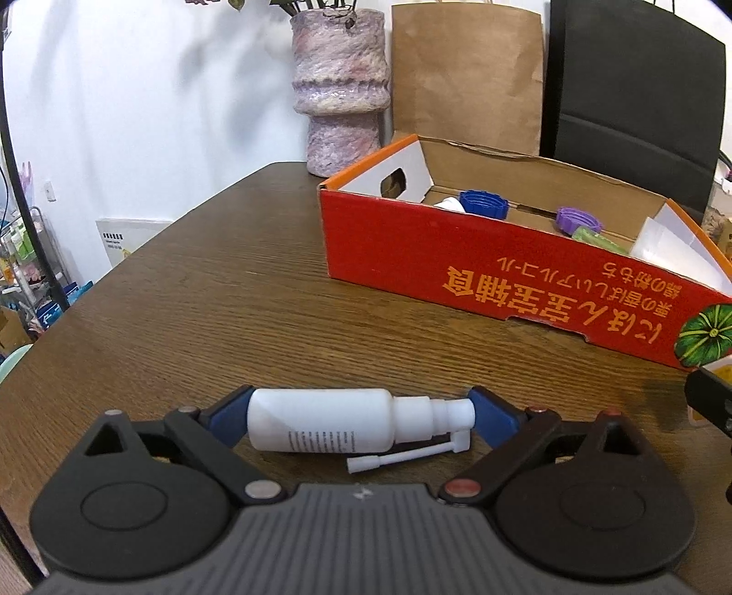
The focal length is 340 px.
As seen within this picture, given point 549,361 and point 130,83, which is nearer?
point 549,361

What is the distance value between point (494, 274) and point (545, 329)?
0.06 m

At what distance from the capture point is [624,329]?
175 mm

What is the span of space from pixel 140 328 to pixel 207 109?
548 millimetres

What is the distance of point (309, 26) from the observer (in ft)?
1.02

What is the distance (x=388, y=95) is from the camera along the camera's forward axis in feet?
1.31

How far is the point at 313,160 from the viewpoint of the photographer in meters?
0.45

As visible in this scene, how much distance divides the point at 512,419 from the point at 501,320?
0.412 ft

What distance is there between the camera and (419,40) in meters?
0.35

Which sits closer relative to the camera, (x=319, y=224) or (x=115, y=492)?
(x=115, y=492)

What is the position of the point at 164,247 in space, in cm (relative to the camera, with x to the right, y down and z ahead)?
(-21.2, -6.2, 31.6)

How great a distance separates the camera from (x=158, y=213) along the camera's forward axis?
757 mm

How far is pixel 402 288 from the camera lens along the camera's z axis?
0.23 m

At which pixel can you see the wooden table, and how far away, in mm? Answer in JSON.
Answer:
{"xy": [206, 302], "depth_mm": 239}

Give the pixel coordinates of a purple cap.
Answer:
[578, 221]

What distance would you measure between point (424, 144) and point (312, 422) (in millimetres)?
359

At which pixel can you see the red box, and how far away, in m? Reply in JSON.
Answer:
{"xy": [458, 270], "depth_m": 0.206}

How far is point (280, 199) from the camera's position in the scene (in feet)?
1.31

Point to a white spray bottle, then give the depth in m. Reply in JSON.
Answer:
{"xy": [339, 424], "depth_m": 0.130}

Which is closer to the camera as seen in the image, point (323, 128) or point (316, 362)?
point (316, 362)

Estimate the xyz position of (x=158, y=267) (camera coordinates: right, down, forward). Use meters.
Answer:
(-0.198, -0.036, 0.284)
